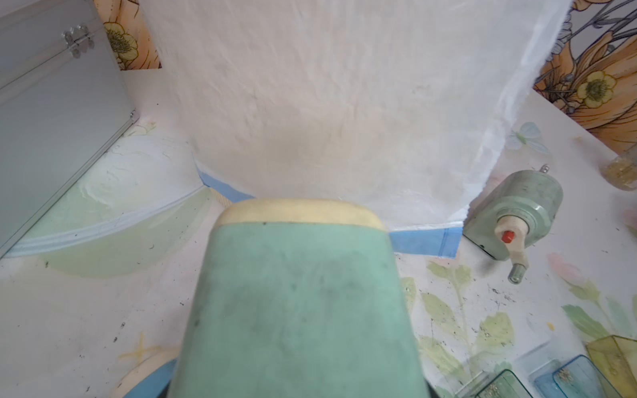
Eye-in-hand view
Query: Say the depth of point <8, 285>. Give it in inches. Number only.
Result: 9.2
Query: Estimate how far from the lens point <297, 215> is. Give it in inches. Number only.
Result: 3.1
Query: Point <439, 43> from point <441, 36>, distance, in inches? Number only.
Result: 0.1
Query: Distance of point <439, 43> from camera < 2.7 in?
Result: no
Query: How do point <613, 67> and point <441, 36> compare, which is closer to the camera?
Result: point <441, 36>
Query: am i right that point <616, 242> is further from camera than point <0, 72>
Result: yes
